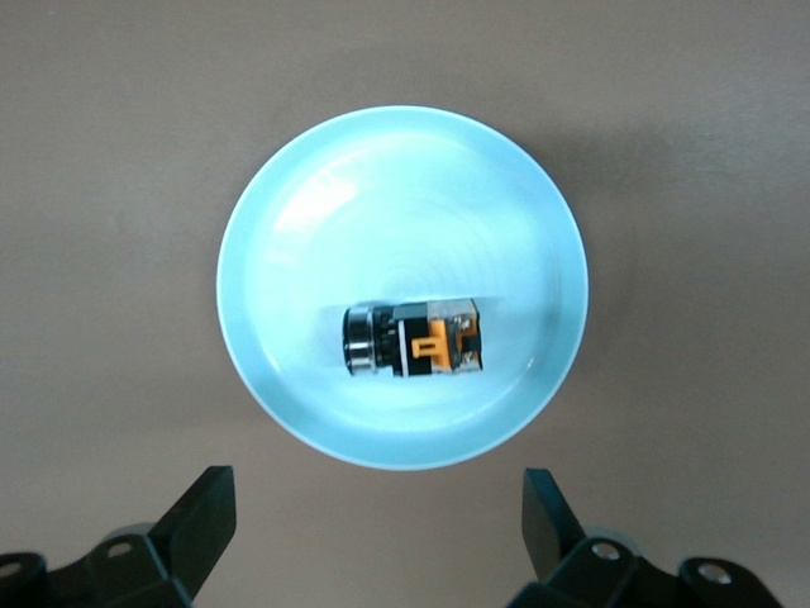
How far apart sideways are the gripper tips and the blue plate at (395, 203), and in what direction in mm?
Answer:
right 3
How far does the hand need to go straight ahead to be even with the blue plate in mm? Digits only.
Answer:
91
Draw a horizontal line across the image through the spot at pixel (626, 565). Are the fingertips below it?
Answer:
no
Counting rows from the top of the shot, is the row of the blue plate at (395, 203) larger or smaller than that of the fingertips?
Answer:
smaller
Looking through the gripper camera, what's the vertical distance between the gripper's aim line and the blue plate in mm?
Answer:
up 108
